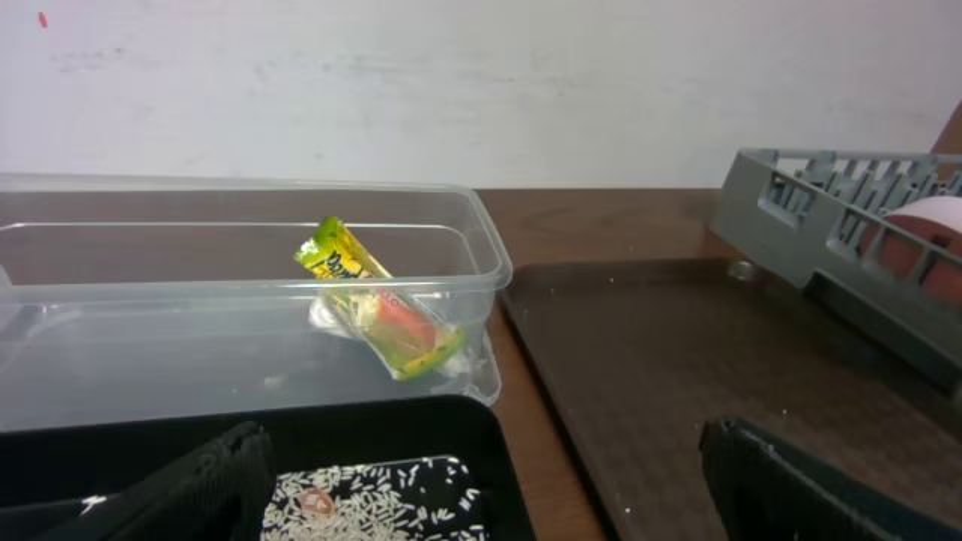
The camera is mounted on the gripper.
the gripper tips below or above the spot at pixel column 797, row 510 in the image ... above
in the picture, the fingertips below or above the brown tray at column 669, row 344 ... below
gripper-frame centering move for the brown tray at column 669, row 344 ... right: 150 millimetres and down: 156 millimetres
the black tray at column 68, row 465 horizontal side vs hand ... left
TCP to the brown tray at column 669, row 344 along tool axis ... 259 millimetres
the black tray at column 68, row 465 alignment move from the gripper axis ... left: 196 millimetres and down: 111 millimetres
